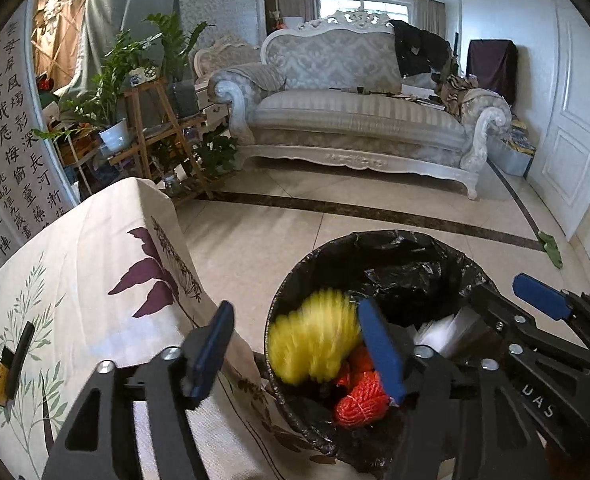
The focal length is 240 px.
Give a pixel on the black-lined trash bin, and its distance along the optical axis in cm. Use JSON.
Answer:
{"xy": [372, 246], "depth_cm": 29.0}

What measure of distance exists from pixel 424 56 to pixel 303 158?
1254mm

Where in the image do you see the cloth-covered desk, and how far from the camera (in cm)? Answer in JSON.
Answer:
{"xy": [94, 255], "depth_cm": 19.5}

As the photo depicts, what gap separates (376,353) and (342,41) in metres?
2.074

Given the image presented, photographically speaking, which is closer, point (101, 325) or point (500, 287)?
point (101, 325)

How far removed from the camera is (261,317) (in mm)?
820

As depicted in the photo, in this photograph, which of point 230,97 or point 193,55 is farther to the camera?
point 193,55

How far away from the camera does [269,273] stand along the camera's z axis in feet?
3.177

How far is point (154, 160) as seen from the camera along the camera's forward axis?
1.088 m

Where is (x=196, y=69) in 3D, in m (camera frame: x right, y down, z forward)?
(-1.163, -2.021, 2.191)

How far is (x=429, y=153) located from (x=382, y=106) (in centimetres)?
38.4

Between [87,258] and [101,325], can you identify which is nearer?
[101,325]

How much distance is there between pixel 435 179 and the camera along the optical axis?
1444 mm

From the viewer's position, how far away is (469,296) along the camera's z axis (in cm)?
23.7

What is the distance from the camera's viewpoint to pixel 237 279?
0.953 metres

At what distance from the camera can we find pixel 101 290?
0.162m

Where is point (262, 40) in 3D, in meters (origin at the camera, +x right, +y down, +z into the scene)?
(-0.587, -3.606, 3.271)

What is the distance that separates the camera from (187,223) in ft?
4.064

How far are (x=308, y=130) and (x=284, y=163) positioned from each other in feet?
1.231
